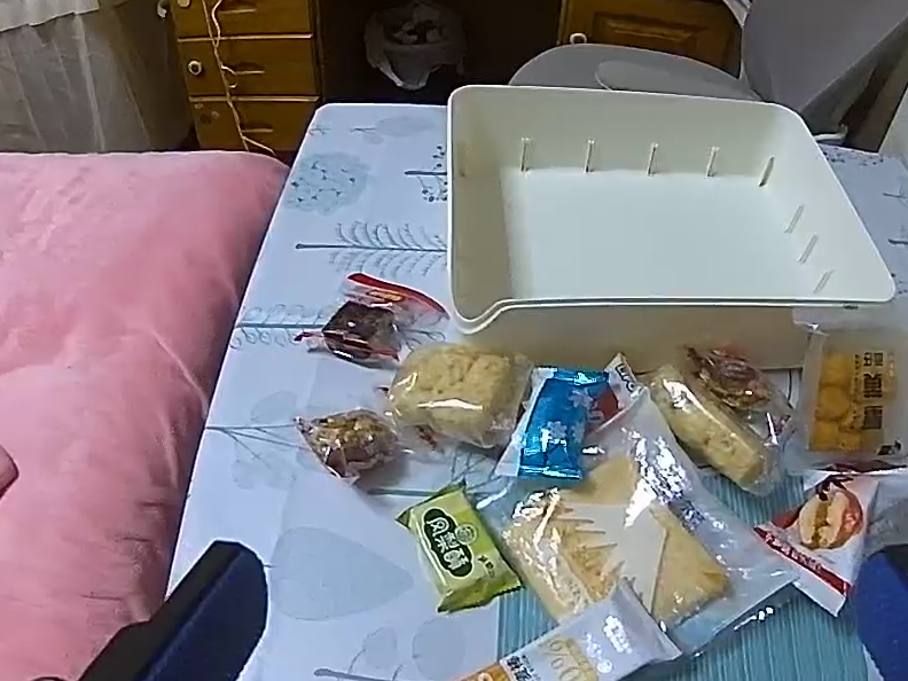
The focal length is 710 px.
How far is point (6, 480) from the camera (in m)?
0.520
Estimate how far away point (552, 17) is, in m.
1.326
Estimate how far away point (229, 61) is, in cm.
133.1
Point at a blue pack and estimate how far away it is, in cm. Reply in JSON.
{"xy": [558, 423], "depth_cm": 41.6}
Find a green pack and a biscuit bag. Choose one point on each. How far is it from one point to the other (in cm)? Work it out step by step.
Green pack: at (461, 549), depth ≈ 39.9 cm
Biscuit bag: at (856, 394), depth ≈ 44.8 cm
Gap across the image ≈ 27.4 cm
Depth gap = 44.8 − 39.9 = 4.9 cm
Total distance = √(gap across the image² + depth gap²) = √(27.4² + 4.9²) = 27.8 cm
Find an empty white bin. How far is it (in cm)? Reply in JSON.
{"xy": [662, 217], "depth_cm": 62.2}
